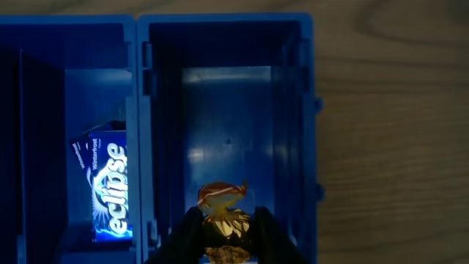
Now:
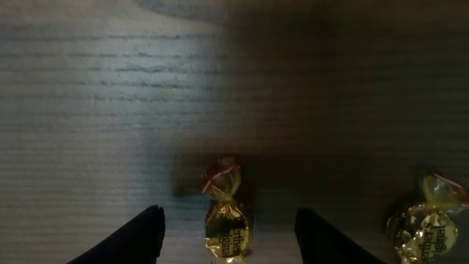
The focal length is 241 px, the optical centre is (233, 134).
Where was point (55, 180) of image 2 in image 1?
out of view
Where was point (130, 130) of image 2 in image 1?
out of view
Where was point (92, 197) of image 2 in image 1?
out of view
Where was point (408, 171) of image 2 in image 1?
out of view
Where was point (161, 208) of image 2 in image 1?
on the gripper
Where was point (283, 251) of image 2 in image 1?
out of view
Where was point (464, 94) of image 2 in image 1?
out of view
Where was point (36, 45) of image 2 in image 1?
out of view
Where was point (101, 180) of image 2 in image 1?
out of view
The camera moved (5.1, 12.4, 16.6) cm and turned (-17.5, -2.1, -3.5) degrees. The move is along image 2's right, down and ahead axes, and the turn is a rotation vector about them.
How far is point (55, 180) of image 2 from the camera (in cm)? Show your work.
Match in image 1: out of view, so can't triangulate
Estimated depth: about 10.4 cm
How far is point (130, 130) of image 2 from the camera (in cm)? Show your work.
Match in image 1: out of view, so can't triangulate
Estimated depth: about 9.8 cm
